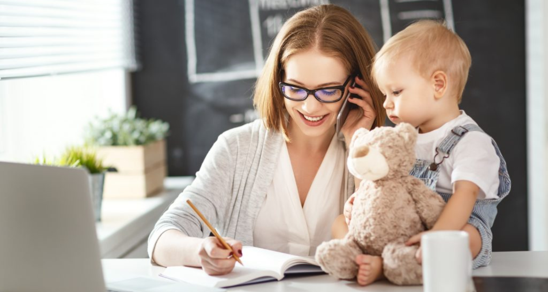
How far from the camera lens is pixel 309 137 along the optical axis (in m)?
1.70

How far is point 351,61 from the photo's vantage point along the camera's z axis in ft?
5.06

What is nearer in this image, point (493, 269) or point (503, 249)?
point (493, 269)

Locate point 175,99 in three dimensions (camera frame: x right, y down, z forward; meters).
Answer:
(-0.61, -0.29, 3.48)

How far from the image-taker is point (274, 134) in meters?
1.67

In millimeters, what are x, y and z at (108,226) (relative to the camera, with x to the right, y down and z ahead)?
(-664, 325, 2266)

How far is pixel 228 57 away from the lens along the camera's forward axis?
11.1ft

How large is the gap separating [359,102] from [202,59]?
2.03 m

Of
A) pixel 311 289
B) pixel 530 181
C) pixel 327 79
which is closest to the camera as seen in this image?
pixel 311 289

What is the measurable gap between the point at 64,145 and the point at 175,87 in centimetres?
90

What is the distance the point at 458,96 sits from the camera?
1205 millimetres

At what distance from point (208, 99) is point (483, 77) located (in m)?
1.61

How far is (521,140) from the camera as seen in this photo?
126 inches

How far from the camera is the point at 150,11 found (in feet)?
11.2

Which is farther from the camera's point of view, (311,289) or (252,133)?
(252,133)

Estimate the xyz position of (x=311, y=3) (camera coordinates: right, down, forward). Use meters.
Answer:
(0.21, -0.82, 3.23)

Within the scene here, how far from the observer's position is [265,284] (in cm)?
114

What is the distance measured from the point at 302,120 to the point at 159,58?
213 centimetres

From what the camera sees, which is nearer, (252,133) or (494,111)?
(252,133)

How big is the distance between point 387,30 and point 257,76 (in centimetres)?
80

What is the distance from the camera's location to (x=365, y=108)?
156 cm

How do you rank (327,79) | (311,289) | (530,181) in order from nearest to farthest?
(311,289) < (327,79) < (530,181)

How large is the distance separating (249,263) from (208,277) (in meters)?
0.12
